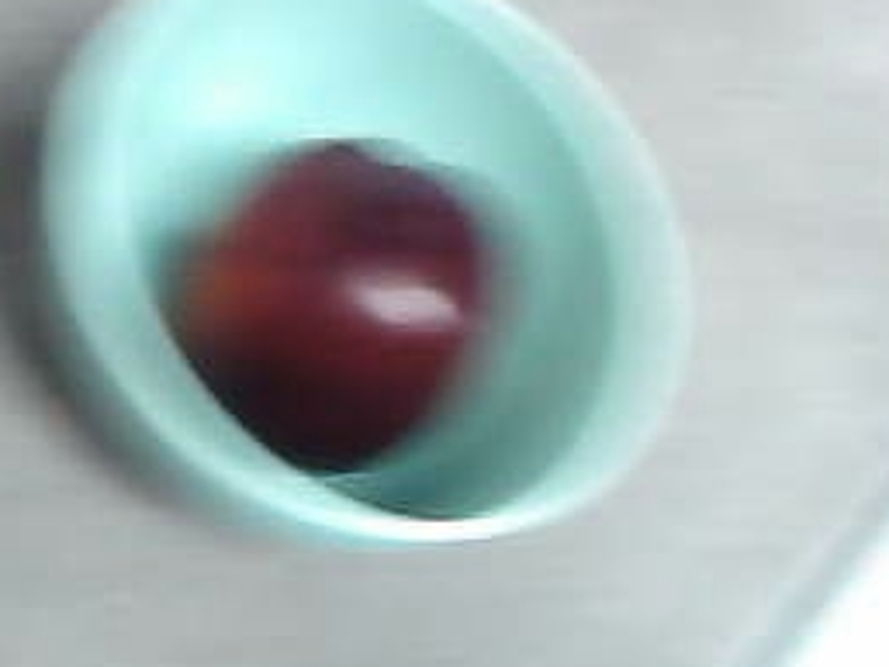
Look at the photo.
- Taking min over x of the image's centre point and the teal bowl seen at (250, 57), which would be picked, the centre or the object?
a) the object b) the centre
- a
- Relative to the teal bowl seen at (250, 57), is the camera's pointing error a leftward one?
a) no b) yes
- a
